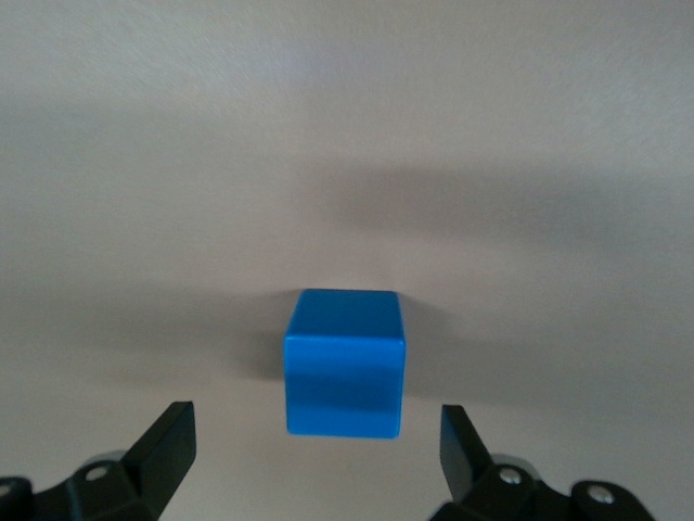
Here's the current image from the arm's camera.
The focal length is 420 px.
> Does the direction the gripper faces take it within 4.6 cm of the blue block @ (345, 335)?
yes
